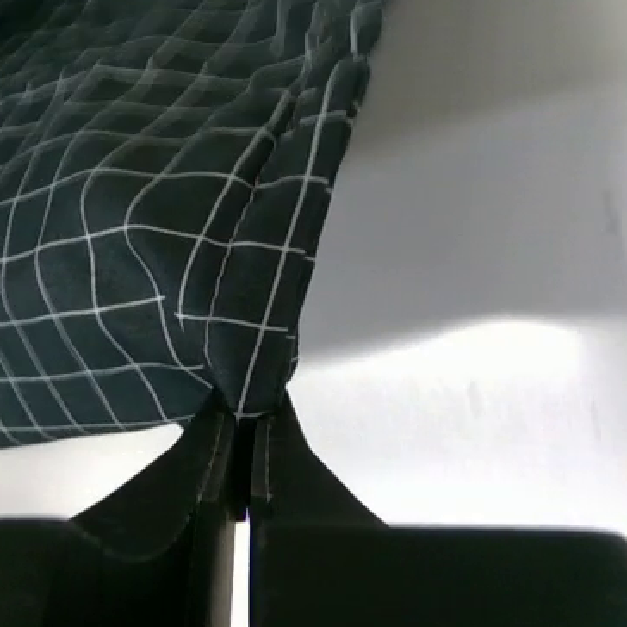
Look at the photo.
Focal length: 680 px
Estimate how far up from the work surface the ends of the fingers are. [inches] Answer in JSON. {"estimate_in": 5.5}
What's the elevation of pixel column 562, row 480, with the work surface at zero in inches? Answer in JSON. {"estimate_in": 0.0}
